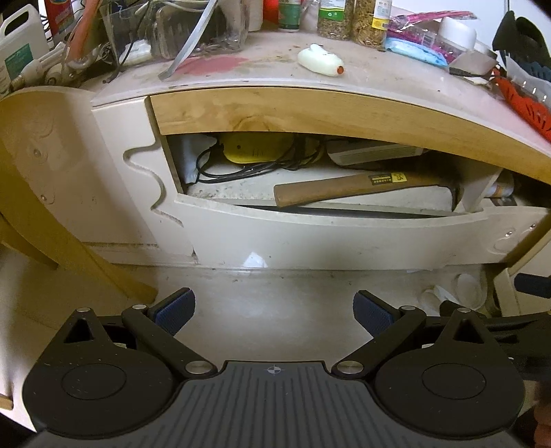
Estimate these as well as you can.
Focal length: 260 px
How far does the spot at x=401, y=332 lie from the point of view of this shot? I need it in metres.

0.077 m

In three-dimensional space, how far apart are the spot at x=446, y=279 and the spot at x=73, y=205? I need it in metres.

0.754 m

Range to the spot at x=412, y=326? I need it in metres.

0.080 m

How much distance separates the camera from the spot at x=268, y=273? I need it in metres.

0.486 m

